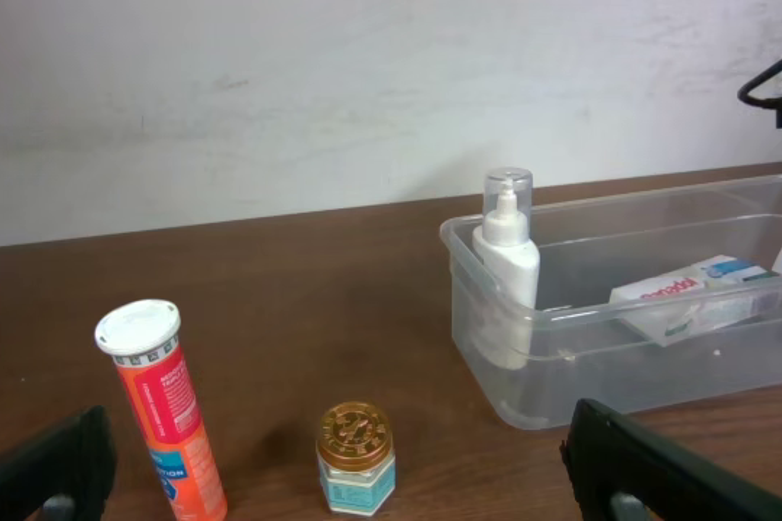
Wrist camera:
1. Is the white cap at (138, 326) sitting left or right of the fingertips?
left
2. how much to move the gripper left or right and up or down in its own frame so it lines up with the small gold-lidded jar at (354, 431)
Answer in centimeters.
right by 0.6cm, then down by 11.4cm
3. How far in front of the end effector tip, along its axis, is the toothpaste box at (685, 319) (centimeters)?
approx. 14.4cm
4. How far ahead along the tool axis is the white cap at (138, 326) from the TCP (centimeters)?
approx. 9.4cm
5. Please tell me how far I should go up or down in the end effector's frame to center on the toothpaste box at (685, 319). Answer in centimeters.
down by 6.8cm
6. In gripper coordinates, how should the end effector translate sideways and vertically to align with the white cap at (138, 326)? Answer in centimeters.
left by 8.6cm, then down by 3.8cm
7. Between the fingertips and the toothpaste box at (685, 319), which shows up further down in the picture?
the fingertips
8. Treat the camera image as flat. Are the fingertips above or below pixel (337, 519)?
above
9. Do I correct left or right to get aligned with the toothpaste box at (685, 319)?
right
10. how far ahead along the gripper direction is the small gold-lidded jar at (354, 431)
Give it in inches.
approx. 4.3in
